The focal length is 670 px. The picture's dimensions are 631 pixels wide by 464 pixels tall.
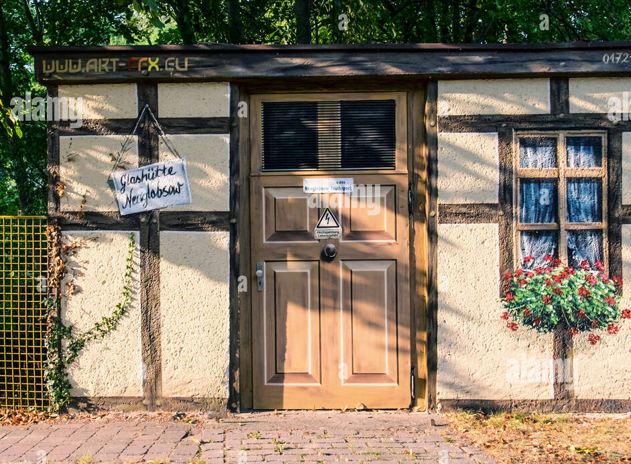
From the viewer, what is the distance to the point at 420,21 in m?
13.7

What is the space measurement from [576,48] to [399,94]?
153cm

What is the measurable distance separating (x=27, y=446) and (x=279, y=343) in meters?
2.10

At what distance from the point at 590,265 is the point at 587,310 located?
387 millimetres

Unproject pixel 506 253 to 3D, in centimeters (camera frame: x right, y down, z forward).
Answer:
(165, 18, 576)

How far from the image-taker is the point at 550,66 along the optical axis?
5.63 m

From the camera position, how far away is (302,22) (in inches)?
481

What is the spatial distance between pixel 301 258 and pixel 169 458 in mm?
2010

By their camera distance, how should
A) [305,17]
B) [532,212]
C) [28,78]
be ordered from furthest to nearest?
1. [28,78]
2. [305,17]
3. [532,212]

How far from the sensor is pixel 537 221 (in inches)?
226

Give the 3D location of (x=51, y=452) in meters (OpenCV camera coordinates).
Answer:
(-1.90, 1.59, 4.96)

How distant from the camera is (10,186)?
1877cm

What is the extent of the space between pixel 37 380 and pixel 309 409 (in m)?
2.38

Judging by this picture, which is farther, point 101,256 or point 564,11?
point 564,11

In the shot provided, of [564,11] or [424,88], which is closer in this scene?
[424,88]

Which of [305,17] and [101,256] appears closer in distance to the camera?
[101,256]

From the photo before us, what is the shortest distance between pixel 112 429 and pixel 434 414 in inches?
105

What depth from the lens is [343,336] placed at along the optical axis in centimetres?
591

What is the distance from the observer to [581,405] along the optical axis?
18.6ft

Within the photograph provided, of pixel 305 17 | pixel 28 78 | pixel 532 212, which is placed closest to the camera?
pixel 532 212

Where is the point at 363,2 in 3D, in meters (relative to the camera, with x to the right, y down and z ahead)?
(0.66, -3.12, 9.14)

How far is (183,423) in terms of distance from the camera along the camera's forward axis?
5.66 meters

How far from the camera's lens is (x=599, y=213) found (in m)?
5.69
